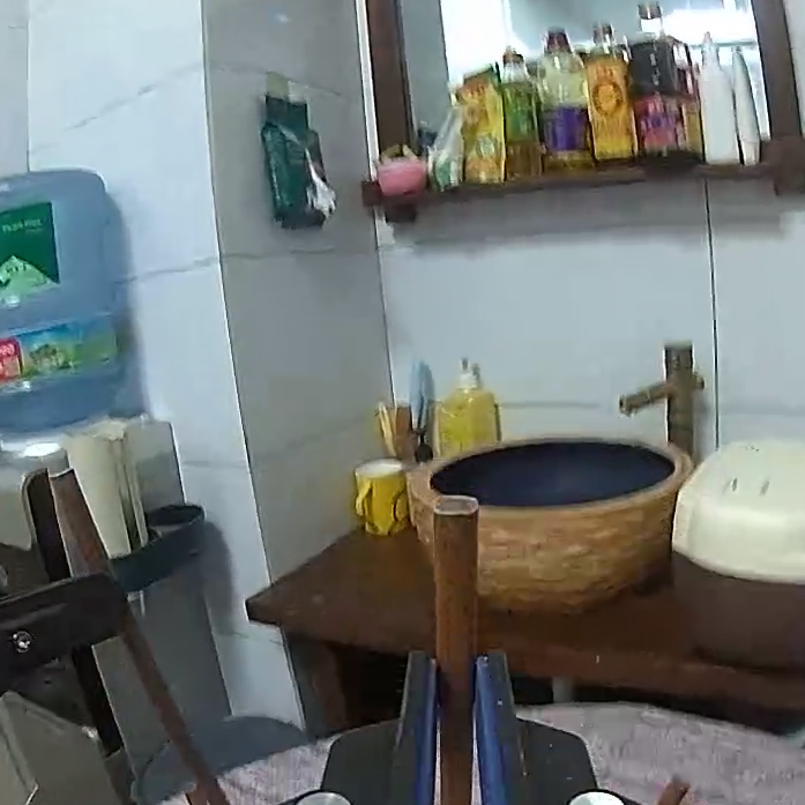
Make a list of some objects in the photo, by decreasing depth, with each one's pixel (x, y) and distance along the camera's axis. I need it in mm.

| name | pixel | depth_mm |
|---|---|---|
| yellow soap bottle | [468, 418] | 1196 |
| yellow mug | [381, 508] | 1193 |
| brass faucet | [681, 381] | 999 |
| cooking oil bottle | [520, 99] | 972 |
| cooking oil bottle | [561, 80] | 940 |
| cooking oil bottle | [612, 128] | 925 |
| round wash basin | [566, 523] | 786 |

